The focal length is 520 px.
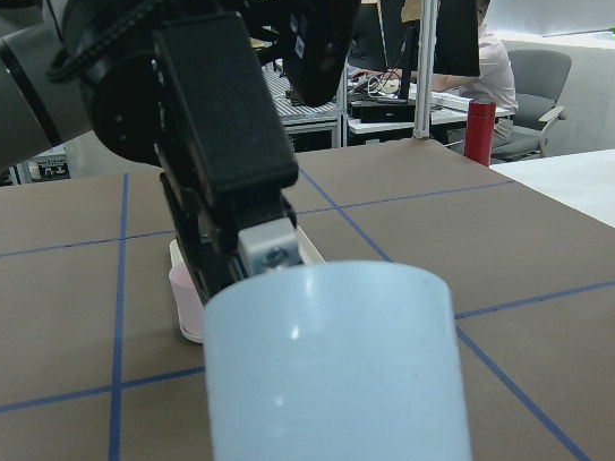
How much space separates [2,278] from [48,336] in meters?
0.211

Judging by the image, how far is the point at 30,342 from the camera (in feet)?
2.106

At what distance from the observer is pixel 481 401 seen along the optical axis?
0.525 meters

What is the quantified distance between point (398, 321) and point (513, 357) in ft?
1.693

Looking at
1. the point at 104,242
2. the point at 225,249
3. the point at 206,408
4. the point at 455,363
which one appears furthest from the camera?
the point at 104,242

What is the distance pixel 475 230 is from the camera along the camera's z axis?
0.897 m

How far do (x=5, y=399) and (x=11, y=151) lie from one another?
357 mm

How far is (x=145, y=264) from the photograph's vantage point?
2.699ft

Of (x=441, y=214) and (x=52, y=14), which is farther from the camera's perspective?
(x=441, y=214)

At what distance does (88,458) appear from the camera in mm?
475

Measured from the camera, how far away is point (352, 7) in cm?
27.2

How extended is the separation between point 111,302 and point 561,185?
1.156 metres

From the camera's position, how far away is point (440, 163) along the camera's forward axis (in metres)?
1.240

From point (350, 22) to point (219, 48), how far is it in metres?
0.094

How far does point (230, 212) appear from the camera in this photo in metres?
0.208

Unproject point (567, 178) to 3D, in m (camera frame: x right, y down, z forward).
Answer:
(0.697, -0.139, 1.414)

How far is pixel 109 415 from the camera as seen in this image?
1.719 ft

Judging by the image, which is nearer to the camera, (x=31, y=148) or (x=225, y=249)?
(x=225, y=249)

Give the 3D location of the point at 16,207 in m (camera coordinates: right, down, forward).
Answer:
(-0.599, -0.047, 1.068)

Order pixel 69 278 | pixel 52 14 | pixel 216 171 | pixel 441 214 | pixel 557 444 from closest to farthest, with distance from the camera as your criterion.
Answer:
pixel 216 171, pixel 52 14, pixel 557 444, pixel 69 278, pixel 441 214

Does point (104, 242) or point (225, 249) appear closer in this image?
point (225, 249)

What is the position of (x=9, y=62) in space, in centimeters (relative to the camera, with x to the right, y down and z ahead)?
(-17.2, -9.7, 30.0)

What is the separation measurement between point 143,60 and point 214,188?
0.085m
